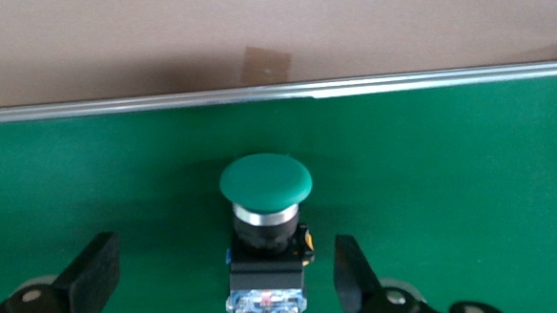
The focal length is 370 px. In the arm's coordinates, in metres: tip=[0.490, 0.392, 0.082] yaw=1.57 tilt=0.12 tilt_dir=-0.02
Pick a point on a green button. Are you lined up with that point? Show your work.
Green button: at (265, 182)
Spot straight below the gripper: (229, 244)
Error right in the image ≈ 0.016 m
Error up in the image ≈ 0.030 m
Image right, in the arm's axes = (cos(yaw), sin(yaw)) = (cos(1.57), sin(1.57)) = (0.001, 1.000)
Image up, in the arm's axes = (-sin(yaw), cos(yaw)) = (-1.000, 0.001)
Move = error right × image right + error up × image up = 0.016 × (0.001, 1.000) + 0.030 × (-1.000, 0.001) = (-0.030, 0.016) m
Goal = tip + move = (0.490, 0.392) + (-0.030, 0.016) = (0.460, 0.408) m
Distance to move = √((-0.030)² + 0.016²) = 0.034 m
Lined up (within 0.02 m)? 0.034 ≥ 0.02, so no
